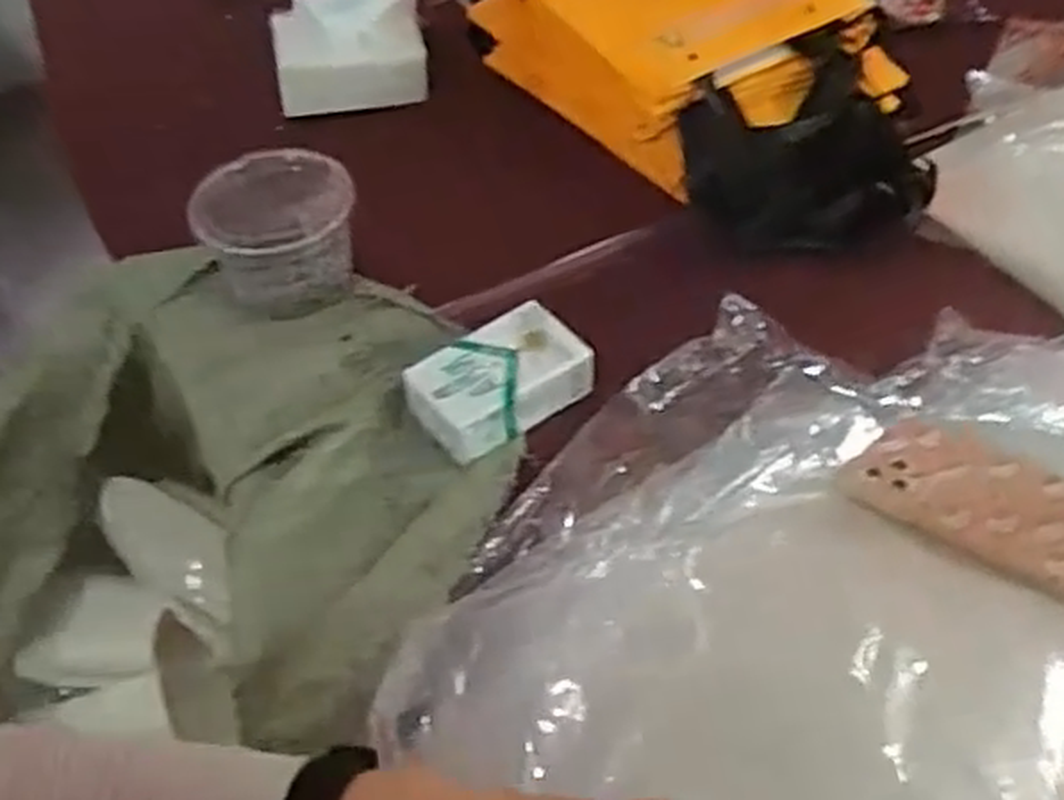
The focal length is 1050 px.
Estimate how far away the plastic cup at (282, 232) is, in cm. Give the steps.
Endpoints: (186, 215), (352, 215)
Physical span: about 12.3 cm
Apparent span = 352 - 186 = 166 px
Distance from the camera = focal length * physical span / apparent span = 1050 * 12.3 / 166 = 77.8 cm
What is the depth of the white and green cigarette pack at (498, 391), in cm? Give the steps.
Endpoints: (421, 426), (580, 337)
Physical span: about 12.1 cm
Apparent span = sqrt((580 - 421)^2 + (426 - 337)^2) = 182 px
Distance from the camera = focal length * physical span / apparent span = 1050 * 12.1 / 182 = 69.8 cm
